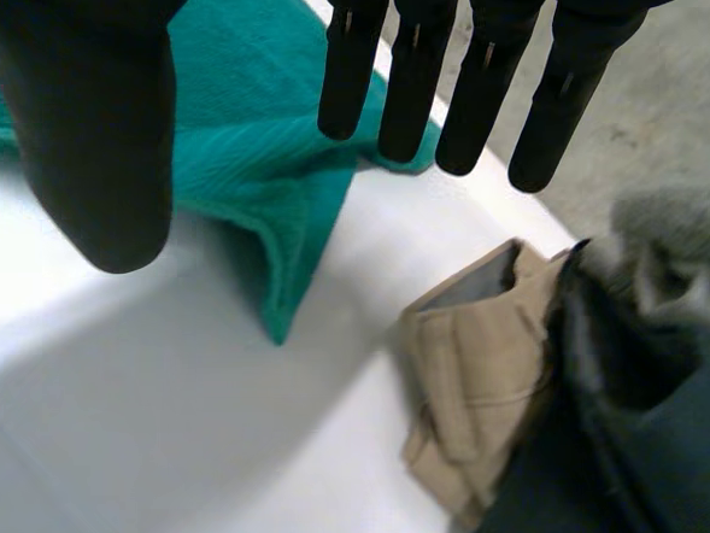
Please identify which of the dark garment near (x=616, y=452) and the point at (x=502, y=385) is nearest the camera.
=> The dark garment near (x=616, y=452).
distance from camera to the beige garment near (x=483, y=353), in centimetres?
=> 18.1 cm.
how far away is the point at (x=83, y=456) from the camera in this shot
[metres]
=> 0.126 m.
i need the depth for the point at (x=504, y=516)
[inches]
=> 6.3 in.
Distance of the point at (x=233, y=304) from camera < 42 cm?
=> Yes.
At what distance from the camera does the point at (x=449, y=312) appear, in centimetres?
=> 18.7 cm.
